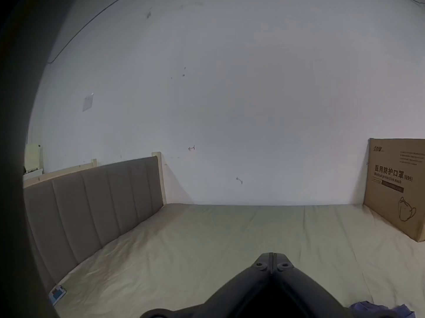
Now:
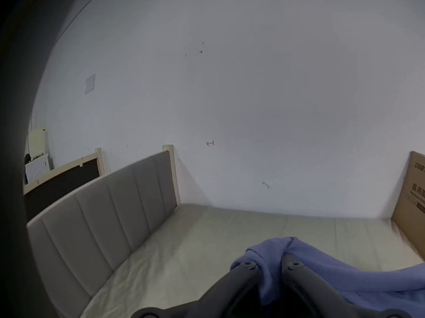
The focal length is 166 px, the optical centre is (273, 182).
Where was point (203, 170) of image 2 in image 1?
[186, 171]
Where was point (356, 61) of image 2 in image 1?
[306, 70]
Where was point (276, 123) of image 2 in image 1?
[244, 127]
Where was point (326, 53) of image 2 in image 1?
[280, 67]
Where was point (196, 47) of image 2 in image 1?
[180, 71]
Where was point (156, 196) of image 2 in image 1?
[145, 191]
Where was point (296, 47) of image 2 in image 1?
[256, 65]
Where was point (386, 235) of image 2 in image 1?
[356, 215]
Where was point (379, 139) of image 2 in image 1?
[335, 131]
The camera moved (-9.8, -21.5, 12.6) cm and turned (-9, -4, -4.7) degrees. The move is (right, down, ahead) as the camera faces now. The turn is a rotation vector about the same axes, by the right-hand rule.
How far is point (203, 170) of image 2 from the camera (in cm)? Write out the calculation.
Match in image 1: (186, 171)
Lens distortion: too large to triangulate
Estimated depth ≈ 94.4 cm
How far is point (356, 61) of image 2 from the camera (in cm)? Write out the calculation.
Match in image 1: (306, 70)
Lens distortion: too large to triangulate
Estimated depth ≈ 67.0 cm
